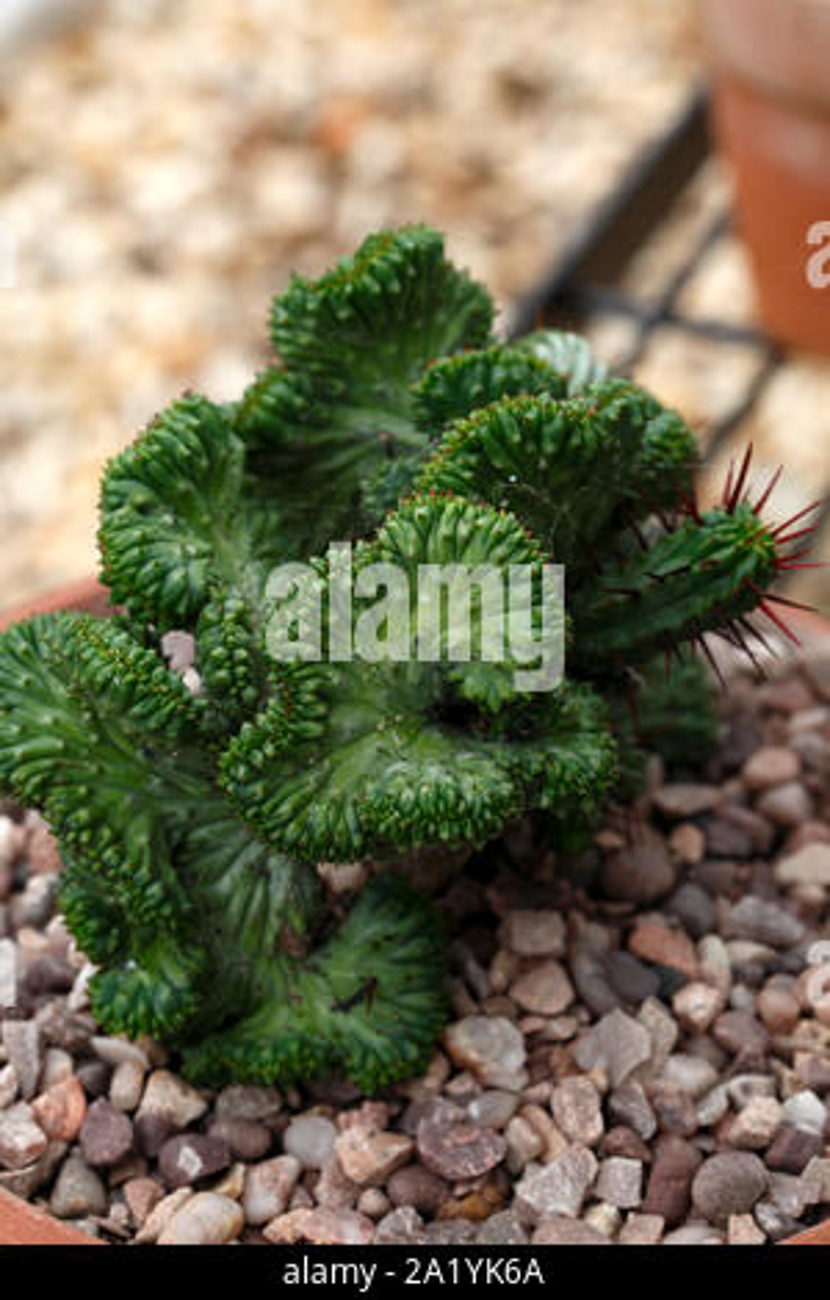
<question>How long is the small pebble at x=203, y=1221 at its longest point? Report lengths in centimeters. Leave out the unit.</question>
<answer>1.1</answer>
